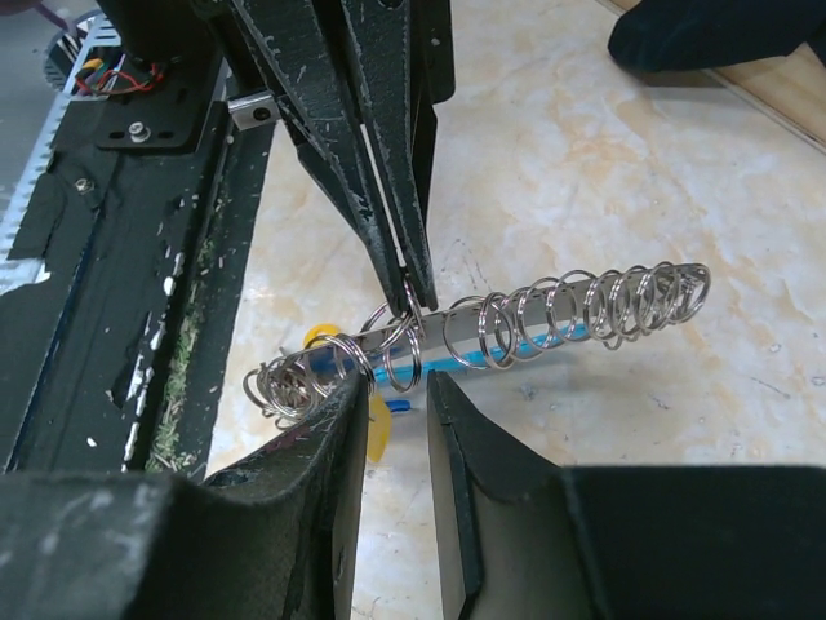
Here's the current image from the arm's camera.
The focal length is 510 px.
L/R offset from the fingertips to the coil	6.9 cm right
fingertip advance needed to reach the coil	2.6 cm
